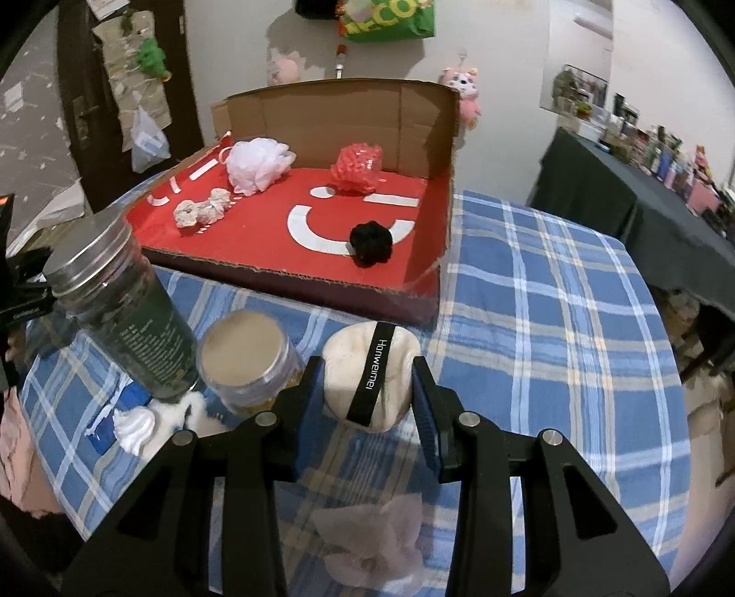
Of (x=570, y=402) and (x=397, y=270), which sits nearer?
(x=570, y=402)

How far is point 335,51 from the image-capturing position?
2.809 feet

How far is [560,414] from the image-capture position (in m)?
0.143

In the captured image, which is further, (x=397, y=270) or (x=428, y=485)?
(x=397, y=270)

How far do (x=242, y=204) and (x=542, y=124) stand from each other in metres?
1.150

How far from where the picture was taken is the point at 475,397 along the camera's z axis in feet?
0.524

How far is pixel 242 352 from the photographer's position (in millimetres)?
99

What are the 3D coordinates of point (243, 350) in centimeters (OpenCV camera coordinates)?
(-4.6, 2.2, 10.0)

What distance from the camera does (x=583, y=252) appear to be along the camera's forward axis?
10.31 inches

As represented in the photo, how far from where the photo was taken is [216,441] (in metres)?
0.067

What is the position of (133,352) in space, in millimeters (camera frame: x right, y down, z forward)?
(-123, 32, 111)

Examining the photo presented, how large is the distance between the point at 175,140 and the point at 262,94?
1.321 meters

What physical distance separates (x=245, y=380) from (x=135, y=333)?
0.076m

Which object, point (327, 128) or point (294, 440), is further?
point (327, 128)

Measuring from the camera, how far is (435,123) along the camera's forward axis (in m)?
0.307

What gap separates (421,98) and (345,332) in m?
0.315

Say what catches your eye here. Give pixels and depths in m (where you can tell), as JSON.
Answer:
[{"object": "black pompom", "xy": [371, 244], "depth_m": 0.228}, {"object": "cream powder puff", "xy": [395, 368], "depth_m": 0.114}, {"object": "metal lid", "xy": [90, 249]}, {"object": "cream scrunchie", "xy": [202, 211], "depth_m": 0.284}, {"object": "red floor", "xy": [276, 239], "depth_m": 0.272}, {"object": "white mesh pouf", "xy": [257, 163]}]

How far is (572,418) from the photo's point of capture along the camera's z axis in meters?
0.140
